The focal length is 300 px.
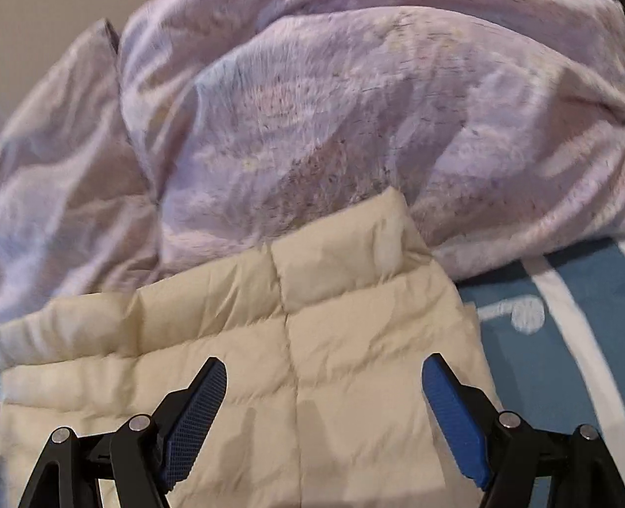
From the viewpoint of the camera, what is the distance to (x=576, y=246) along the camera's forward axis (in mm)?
216

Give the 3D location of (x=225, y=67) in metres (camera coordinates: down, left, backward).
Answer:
(-0.134, 0.063, -0.183)

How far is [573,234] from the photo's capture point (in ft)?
0.640

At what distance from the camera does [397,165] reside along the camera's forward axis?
0.199m

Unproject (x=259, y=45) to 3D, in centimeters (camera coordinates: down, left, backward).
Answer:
(-14.7, 3.8, -17.5)

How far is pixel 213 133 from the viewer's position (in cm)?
21.2

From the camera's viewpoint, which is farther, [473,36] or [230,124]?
[230,124]

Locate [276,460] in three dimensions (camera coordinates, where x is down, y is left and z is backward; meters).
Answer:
(0.083, 0.015, -0.103)

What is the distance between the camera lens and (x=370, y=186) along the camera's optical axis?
212 mm

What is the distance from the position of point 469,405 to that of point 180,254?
0.290 metres

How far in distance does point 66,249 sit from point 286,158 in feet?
1.035

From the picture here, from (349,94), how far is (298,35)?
0.057 metres

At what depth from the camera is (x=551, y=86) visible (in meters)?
0.131

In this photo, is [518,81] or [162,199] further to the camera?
[162,199]

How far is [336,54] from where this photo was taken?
166mm

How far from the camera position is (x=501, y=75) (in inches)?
5.64

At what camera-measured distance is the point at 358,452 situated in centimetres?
9.6

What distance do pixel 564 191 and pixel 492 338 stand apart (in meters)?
0.133

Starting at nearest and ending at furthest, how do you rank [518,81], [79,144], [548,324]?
[518,81], [548,324], [79,144]

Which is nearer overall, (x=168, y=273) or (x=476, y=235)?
(x=476, y=235)

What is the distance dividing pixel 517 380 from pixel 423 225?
0.135 meters

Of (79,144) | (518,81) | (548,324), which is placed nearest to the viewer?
(518,81)

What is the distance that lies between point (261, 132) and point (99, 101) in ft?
0.744
